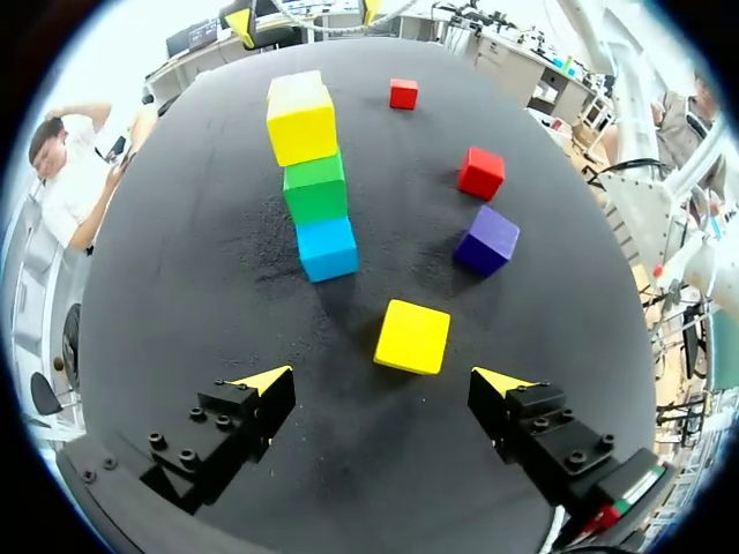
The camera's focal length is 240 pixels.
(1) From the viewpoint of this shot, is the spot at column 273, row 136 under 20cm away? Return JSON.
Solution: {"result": true}
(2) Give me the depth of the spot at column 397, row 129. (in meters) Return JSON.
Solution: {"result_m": 0.216}
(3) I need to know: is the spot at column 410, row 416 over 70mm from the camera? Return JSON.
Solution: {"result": true}
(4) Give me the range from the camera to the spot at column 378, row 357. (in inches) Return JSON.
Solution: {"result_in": 4.3}
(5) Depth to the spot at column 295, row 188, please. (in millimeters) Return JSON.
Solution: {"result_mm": 103}
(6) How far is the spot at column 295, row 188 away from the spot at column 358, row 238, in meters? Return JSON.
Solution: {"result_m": 0.067}
